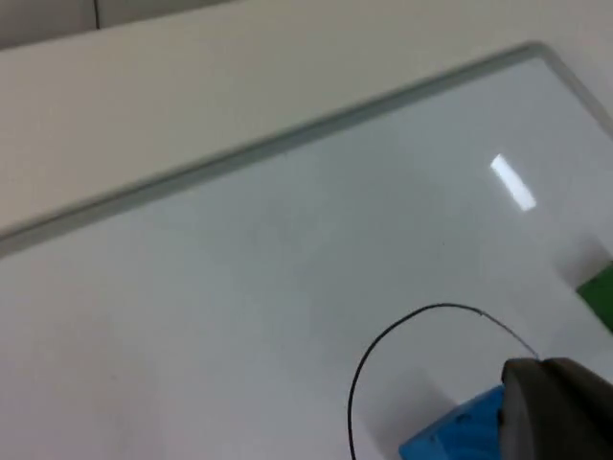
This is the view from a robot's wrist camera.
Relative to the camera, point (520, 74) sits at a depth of 0.49 metres.
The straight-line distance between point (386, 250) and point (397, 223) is 0.02 metres.
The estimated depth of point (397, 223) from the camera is 0.39 metres.
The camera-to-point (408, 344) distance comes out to 0.35 metres.
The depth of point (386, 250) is 0.38 metres.
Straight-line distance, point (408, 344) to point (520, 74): 0.26 metres.
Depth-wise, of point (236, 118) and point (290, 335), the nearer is point (290, 335).
